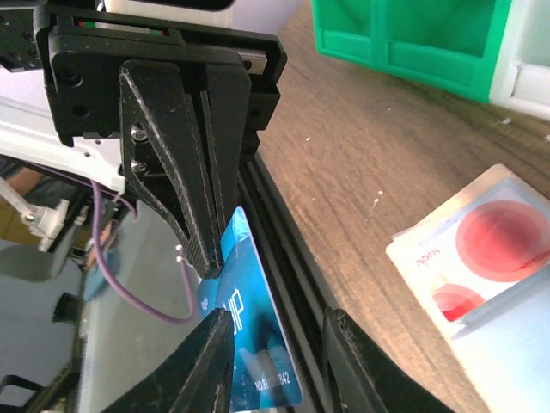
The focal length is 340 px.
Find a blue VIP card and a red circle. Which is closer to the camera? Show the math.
Blue VIP card: pixel (266, 382), depth ≈ 9.3 cm
Red circle: pixel (501, 237), depth ≈ 21.7 cm
Compare the depths: 9.3 < 21.7
Closer: blue VIP card
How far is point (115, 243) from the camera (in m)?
0.78
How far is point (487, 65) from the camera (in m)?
0.23
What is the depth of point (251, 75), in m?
0.17
